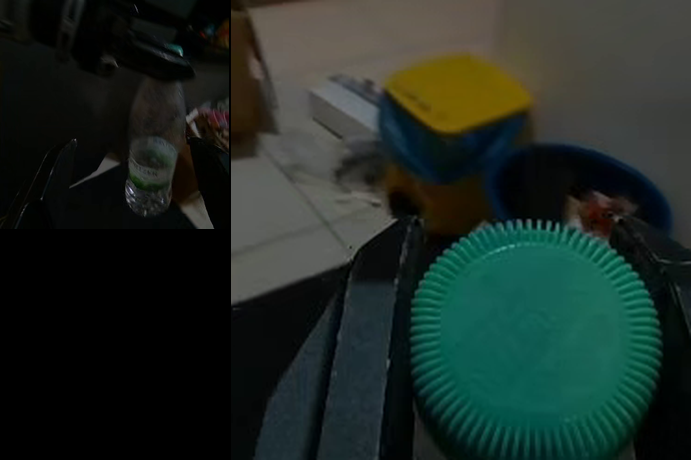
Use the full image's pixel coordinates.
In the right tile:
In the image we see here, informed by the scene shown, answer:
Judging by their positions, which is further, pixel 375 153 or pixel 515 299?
pixel 375 153

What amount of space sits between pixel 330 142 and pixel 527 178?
0.521m

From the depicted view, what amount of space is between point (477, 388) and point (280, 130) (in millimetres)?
1546

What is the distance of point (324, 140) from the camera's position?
1566 millimetres

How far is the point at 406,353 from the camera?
0.080 meters

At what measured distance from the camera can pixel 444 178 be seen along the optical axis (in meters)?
1.293

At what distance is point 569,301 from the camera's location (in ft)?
0.276

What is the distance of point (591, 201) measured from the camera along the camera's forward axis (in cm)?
118.2

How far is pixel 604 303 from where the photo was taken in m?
0.084

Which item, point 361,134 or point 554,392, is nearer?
point 554,392

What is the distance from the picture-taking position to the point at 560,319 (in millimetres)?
83

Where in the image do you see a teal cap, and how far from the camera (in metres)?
[536,353], 0.081 metres

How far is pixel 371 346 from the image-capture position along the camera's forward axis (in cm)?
7.7

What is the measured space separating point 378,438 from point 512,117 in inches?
49.67

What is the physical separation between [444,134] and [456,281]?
1162mm

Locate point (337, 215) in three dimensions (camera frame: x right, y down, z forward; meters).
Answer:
(-0.232, -0.028, 1.425)

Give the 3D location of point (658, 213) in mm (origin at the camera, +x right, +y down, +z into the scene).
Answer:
(300, -25, 1141)
